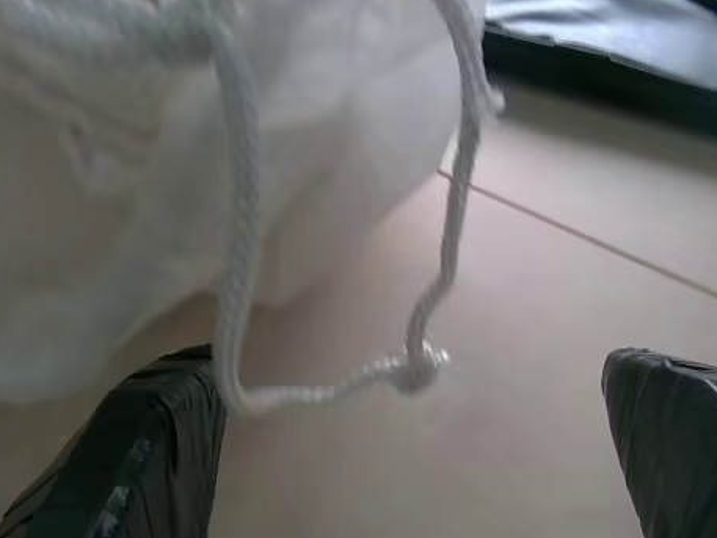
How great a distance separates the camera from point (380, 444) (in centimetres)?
13.5

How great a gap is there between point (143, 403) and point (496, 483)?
8.8 centimetres

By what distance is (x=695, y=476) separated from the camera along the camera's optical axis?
72mm

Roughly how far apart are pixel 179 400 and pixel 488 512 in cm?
8.0

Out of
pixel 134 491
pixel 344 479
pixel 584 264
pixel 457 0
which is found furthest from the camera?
pixel 584 264

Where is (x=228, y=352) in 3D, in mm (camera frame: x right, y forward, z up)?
(-18, 86, -12)

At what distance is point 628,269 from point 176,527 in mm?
177

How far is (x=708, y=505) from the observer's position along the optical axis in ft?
0.23

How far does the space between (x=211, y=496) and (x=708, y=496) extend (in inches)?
2.45

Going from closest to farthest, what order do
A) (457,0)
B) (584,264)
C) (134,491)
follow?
(134,491) < (457,0) < (584,264)

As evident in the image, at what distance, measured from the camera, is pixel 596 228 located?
22.2cm

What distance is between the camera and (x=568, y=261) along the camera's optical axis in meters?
0.20

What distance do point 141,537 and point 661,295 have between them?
7.11 inches

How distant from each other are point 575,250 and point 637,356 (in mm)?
123

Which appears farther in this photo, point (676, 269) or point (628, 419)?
point (676, 269)

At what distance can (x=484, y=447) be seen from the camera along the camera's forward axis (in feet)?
0.46

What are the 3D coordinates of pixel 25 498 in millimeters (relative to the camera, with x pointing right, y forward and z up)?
(-32, 58, -22)

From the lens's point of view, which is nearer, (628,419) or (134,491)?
(134,491)

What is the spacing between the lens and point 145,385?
75mm

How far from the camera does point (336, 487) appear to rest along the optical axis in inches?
4.94

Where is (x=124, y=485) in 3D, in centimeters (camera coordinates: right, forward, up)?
(-2.3, 5.9, -2.1)

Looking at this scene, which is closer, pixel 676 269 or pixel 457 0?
pixel 457 0

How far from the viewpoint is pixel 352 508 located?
122 mm
